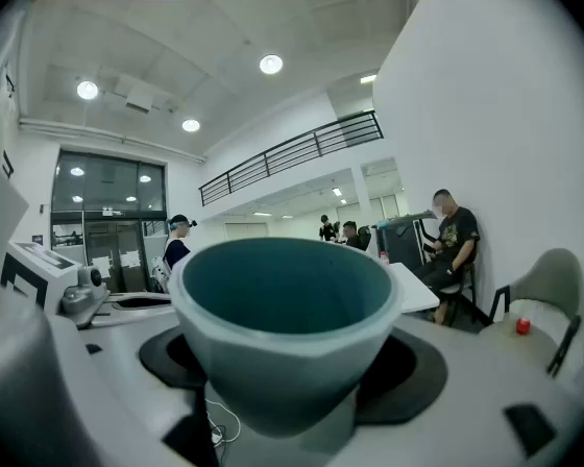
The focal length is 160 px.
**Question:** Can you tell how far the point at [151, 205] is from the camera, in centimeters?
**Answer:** Approximately 417.5 cm.

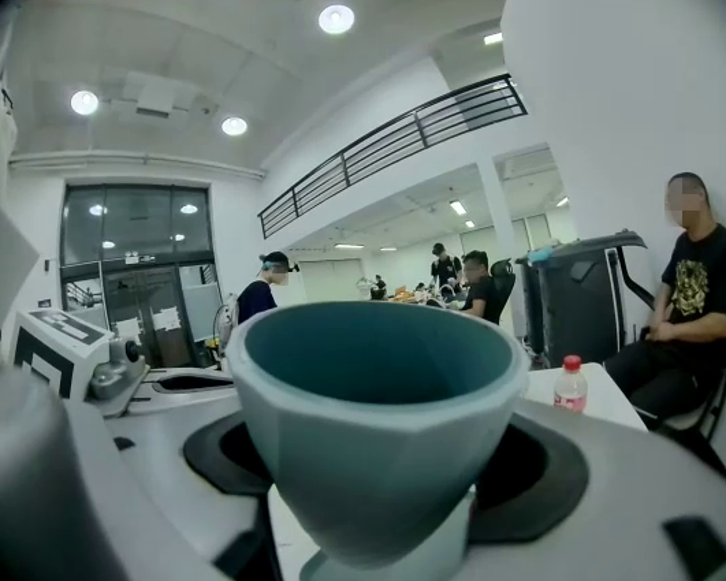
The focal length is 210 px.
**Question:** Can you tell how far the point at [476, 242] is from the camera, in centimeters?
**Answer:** Approximately 588.4 cm.

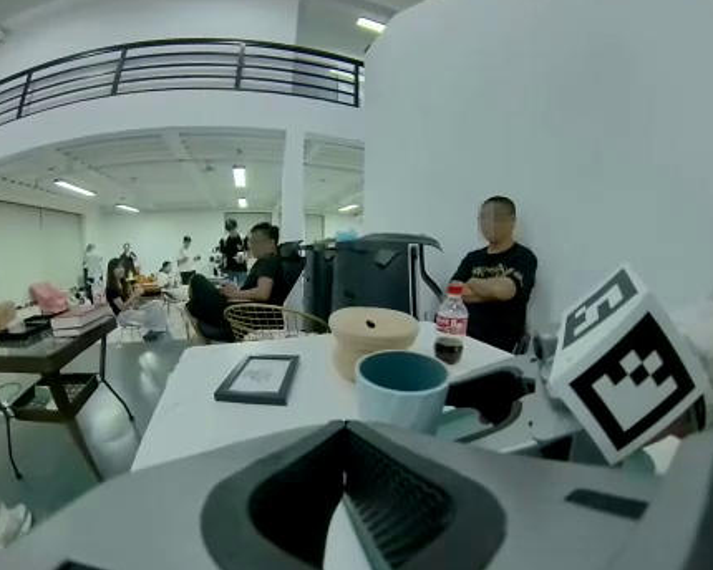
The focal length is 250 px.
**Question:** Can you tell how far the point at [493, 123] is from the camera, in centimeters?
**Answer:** Approximately 133.1 cm.

